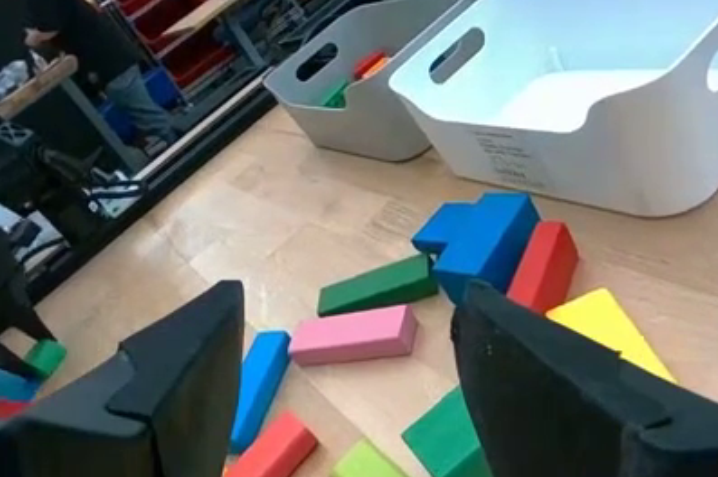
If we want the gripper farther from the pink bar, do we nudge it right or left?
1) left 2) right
1)
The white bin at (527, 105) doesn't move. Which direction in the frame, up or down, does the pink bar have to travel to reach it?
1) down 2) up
2)
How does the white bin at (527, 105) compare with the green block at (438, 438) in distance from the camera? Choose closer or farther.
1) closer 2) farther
2)
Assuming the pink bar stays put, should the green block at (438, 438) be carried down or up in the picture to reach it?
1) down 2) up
2)
